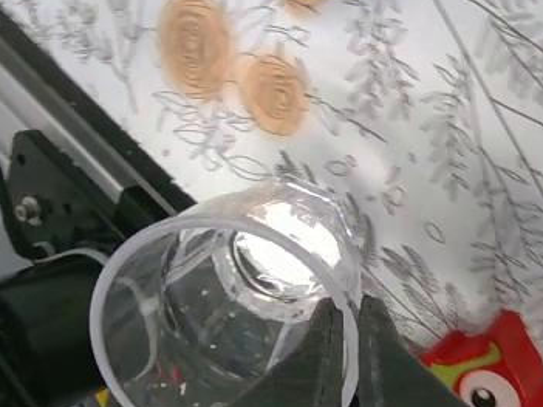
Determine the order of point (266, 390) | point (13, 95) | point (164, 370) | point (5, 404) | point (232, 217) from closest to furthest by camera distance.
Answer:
point (266, 390) < point (232, 217) < point (164, 370) < point (5, 404) < point (13, 95)

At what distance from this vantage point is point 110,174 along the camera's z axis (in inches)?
11.44

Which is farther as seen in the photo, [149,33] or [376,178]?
[149,33]

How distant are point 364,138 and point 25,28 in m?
0.19

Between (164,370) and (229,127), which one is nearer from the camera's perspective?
(164,370)

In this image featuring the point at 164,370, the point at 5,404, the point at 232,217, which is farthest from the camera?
the point at 5,404

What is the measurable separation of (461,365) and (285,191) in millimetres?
80

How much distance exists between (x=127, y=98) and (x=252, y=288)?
12.2cm

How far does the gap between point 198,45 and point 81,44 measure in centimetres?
7.2

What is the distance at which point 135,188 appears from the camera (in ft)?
0.93

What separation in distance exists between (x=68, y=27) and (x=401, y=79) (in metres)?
0.17

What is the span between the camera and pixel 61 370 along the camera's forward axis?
244 mm

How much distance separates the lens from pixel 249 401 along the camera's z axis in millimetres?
85

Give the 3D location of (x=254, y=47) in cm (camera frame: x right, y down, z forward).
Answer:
(-0.5, -5.3, 21.4)

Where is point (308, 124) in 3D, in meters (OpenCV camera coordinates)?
(0.013, -0.026, 0.206)

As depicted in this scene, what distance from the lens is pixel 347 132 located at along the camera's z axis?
0.20m

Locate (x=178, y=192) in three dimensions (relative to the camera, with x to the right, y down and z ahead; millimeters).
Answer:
(-38, -4, 262)

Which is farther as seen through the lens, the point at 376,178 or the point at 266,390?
the point at 376,178

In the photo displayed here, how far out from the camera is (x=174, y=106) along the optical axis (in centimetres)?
24.8

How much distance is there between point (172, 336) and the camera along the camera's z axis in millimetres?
166

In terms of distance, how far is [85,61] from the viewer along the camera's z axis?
27.9cm

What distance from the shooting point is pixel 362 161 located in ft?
0.64

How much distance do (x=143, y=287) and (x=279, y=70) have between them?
90 millimetres
